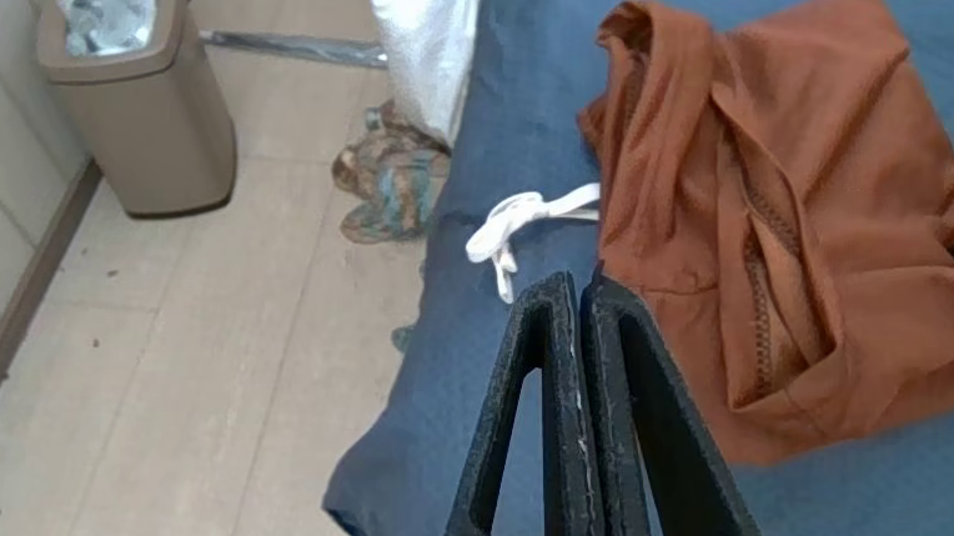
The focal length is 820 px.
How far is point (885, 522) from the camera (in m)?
0.414
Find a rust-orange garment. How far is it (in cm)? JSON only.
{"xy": [804, 219], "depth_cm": 37.9}
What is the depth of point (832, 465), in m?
0.422
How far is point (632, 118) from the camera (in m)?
0.458
